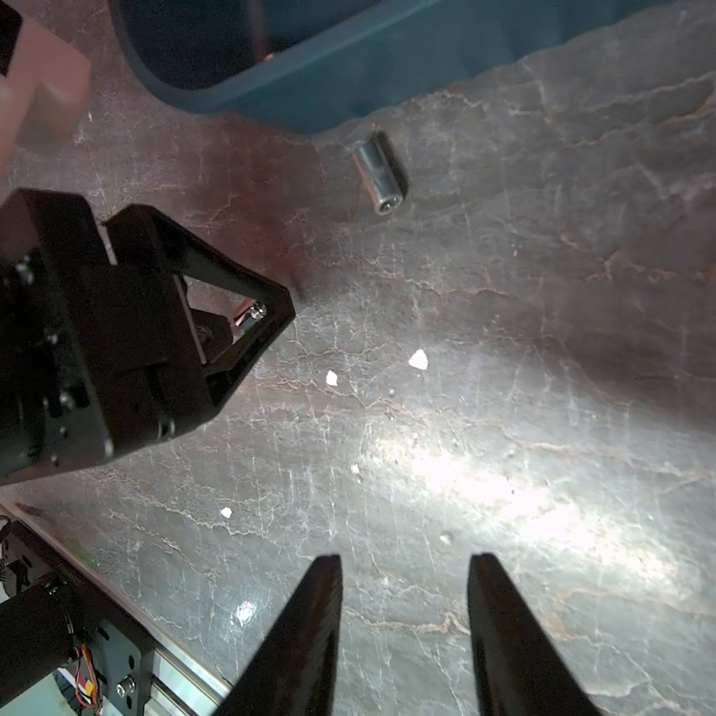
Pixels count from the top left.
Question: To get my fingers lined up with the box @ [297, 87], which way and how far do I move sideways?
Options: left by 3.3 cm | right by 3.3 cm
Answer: left by 3.3 cm

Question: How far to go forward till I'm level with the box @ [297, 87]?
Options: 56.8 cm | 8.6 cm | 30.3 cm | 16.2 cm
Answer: 8.6 cm

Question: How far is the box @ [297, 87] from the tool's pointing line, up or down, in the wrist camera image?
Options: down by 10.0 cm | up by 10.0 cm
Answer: up by 10.0 cm

